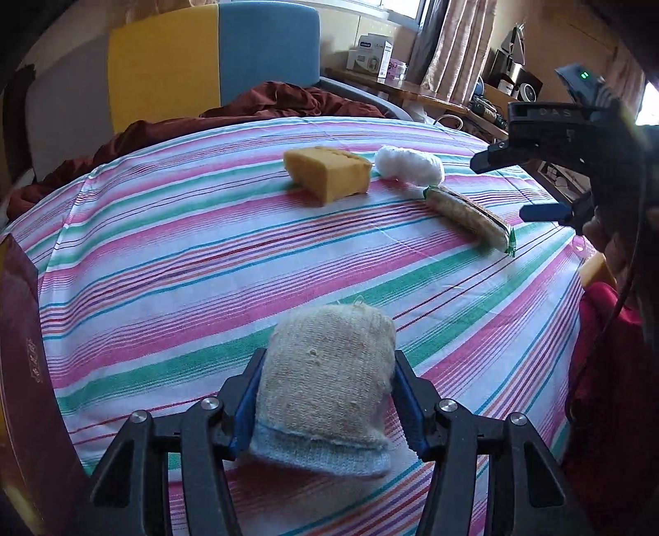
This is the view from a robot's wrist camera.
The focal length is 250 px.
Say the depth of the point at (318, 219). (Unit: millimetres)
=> Around 197 millimetres
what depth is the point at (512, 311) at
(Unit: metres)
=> Around 0.168 metres
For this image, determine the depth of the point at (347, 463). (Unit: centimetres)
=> Around 7.2 centimetres
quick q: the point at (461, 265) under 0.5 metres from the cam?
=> Yes
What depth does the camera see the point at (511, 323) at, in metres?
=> Around 0.161 metres
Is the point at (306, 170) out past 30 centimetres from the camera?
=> No
